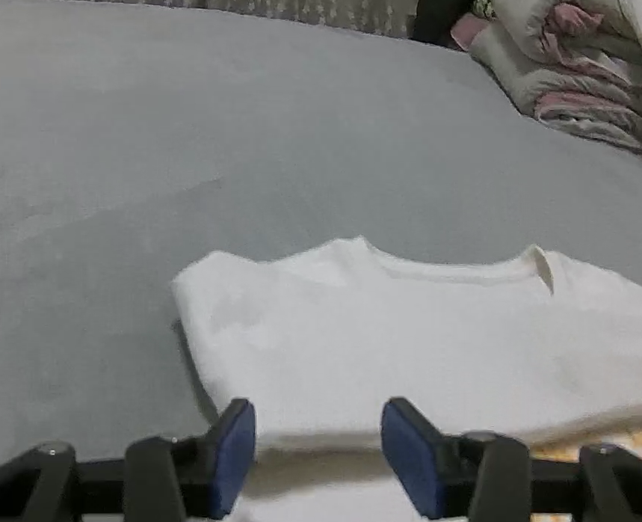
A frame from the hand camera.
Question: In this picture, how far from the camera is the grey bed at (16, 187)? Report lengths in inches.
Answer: That's 14.4in.

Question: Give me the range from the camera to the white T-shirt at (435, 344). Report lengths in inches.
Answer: About 11.4in from the camera.

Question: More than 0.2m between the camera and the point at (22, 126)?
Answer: yes

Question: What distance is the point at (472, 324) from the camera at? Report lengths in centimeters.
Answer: Maybe 32.0cm.

